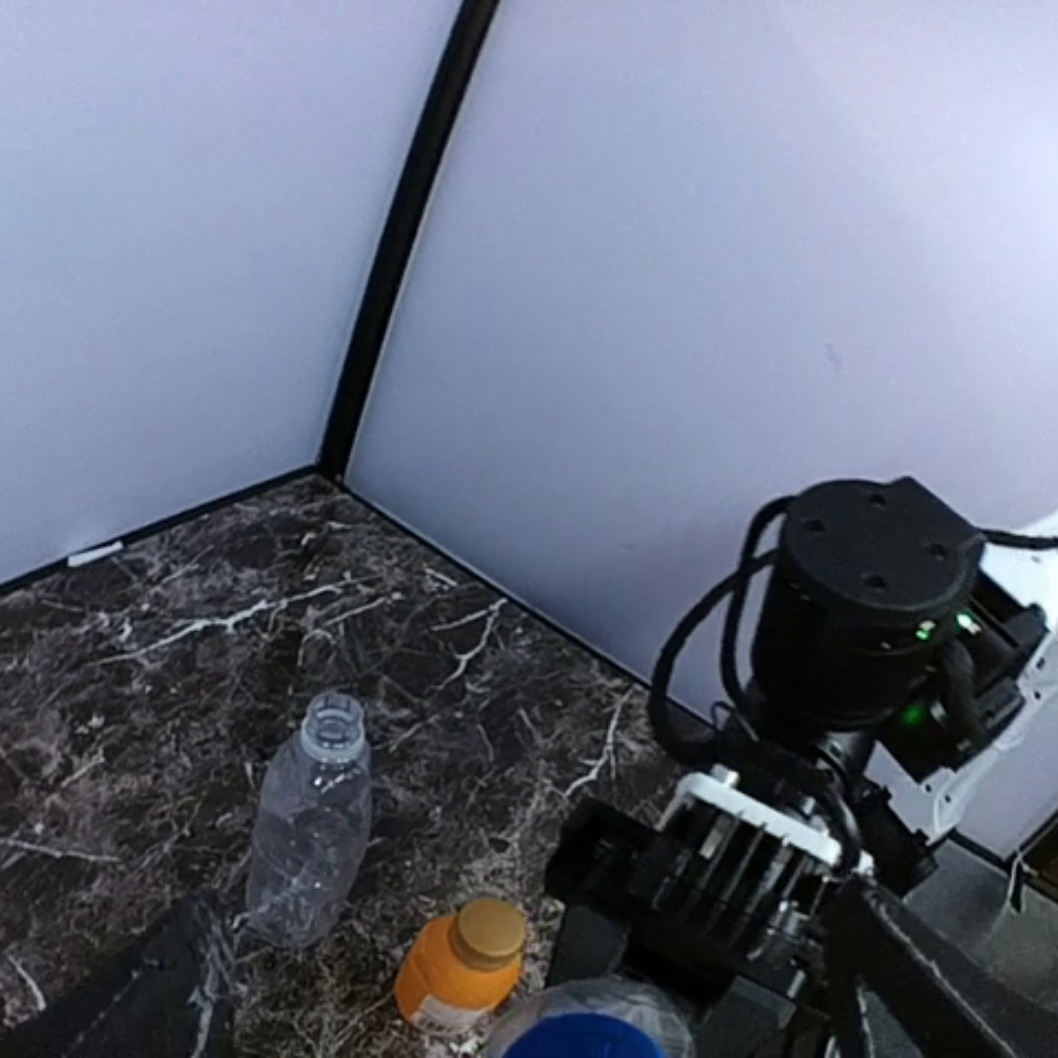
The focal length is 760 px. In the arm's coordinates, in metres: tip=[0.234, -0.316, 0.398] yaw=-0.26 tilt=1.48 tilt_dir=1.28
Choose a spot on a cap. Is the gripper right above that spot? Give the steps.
Cap: pixel (492, 931)
Going straight down, the gripper lands: below the picture
Gap right in the picture ≈ 0.076 m
Gap up in the picture ≈ 0.163 m
Picture right, in the arm's axes = (cos(yaw), sin(yaw)) = (cos(-0.26), sin(-0.26)) = (0.966, -0.257)
Picture up, in the arm's axes = (-sin(yaw), cos(yaw)) = (0.257, 0.966)
Move = gap right × picture right + gap up × picture up = 0.076 × (0.966, -0.257) + 0.163 × (0.257, 0.966) = (0.115, 0.138) m
New position = tip + move = (0.234, -0.316) + (0.115, 0.138) = (0.349, -0.178) m
Distance to move = √(0.115² + 0.138²) = 0.180 m
Lined up (within 0.02 m)? 0.180 ≥ 0.02, so no
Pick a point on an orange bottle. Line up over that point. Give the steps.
Orange bottle: pixel (461, 964)
Going straight down, the gripper lands: below the picture
Gap right in the picture ≈ 0.065 m
Gap up in the picture ≈ 0.150 m
Picture right, in the arm's axes = (cos(yaw), sin(yaw)) = (cos(-0.26), sin(-0.26)) = (0.966, -0.257)
Picture up, in the arm's axes = (-sin(yaw), cos(yaw)) = (0.257, 0.966)
Move = gap right × picture right + gap up × picture up = 0.065 × (0.966, -0.257) + 0.150 × (0.257, 0.966) = (0.101, 0.128) m
New position = tip + move = (0.234, -0.316) + (0.101, 0.128) = (0.335, -0.188) m
Distance to move = √(0.101² + 0.128²) = 0.163 m
Lined up to begin with (within 0.02 m)? 0.163 ≥ 0.02, so no
